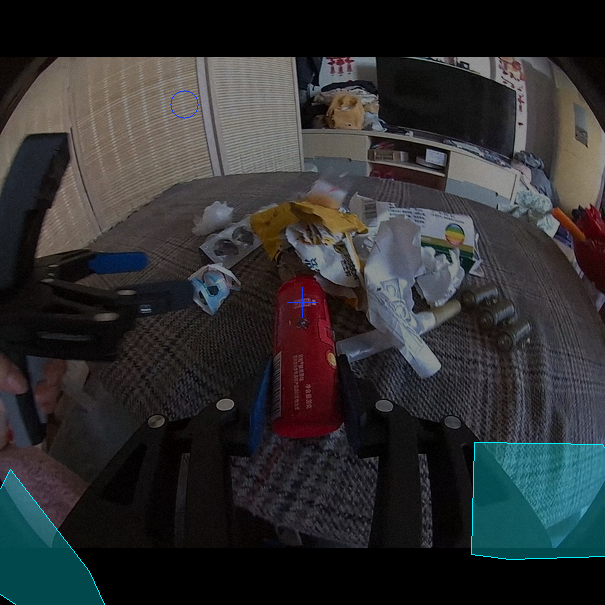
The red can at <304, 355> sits one hundred one millimetres from the camera.
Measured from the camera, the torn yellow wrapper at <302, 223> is one hundred thirty-six millimetres away.
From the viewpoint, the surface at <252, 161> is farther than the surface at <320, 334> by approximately six hundred forty-two millimetres.
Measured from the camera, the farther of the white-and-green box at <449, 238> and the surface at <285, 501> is the white-and-green box at <449, 238>.
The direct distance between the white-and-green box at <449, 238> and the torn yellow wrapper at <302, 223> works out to one hundred thirty-four millimetres.
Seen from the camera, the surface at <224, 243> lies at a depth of two hundred six millimetres.
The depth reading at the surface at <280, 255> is one hundred sixty-one millimetres.
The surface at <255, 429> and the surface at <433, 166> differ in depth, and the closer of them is the surface at <255, 429>.
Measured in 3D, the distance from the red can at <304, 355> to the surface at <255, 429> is forty-one millimetres.
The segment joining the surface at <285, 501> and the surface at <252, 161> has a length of nine hundred forty-seven millimetres.
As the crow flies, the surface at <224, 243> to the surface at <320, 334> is one hundred forty-six millimetres.
